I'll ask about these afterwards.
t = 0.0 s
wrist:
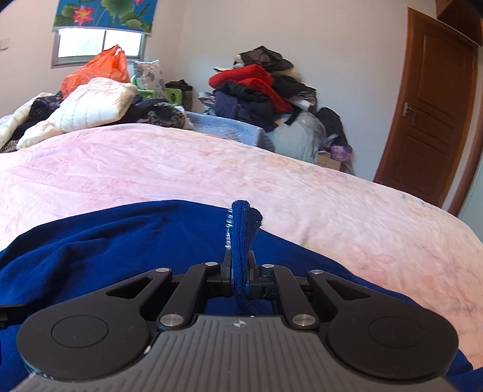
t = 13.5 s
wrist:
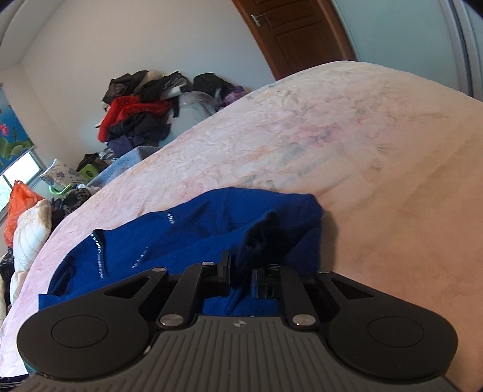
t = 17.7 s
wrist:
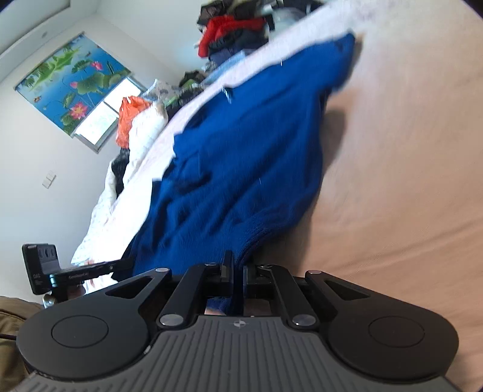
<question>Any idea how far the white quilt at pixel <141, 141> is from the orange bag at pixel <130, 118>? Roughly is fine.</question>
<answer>0.35 meters</answer>
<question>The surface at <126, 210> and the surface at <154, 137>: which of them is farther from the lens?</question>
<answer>The surface at <154, 137></answer>
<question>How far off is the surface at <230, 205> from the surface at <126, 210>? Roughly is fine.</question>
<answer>0.59 meters</answer>
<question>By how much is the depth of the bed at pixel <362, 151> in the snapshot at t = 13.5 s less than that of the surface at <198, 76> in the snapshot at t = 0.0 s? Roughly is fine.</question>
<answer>2.24 meters</answer>
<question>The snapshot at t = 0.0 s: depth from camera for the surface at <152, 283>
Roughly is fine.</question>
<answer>0.07 meters</answer>
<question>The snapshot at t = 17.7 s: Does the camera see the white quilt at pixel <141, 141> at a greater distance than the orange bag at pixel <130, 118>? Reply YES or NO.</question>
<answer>NO</answer>
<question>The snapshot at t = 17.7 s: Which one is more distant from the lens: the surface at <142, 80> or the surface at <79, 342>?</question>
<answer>The surface at <142, 80></answer>
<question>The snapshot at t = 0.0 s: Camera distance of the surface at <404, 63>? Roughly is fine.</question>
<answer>1.41 meters</answer>
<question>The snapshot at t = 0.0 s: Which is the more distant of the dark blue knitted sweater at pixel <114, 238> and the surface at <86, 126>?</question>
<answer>The surface at <86, 126></answer>
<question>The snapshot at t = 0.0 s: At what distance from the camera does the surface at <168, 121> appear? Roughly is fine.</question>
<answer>0.74 meters</answer>
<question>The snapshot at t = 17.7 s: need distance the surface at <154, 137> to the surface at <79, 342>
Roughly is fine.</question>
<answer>1.18 meters</answer>
